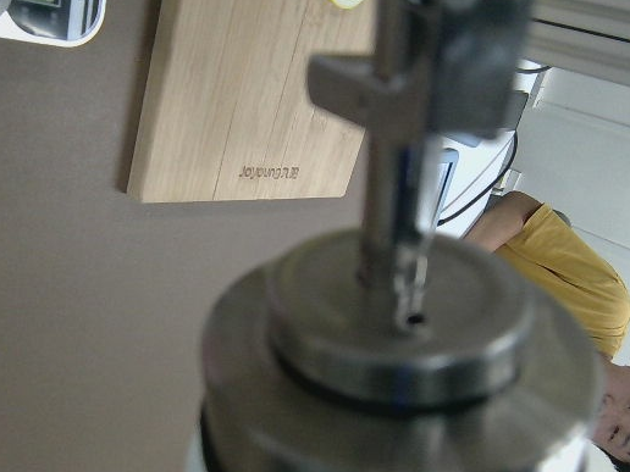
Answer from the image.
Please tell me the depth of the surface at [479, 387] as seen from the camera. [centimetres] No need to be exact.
15 centimetres

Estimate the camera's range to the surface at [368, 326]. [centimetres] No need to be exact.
15 centimetres

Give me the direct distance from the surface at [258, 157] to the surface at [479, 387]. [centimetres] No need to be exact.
31 centimetres

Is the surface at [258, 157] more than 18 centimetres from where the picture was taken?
yes

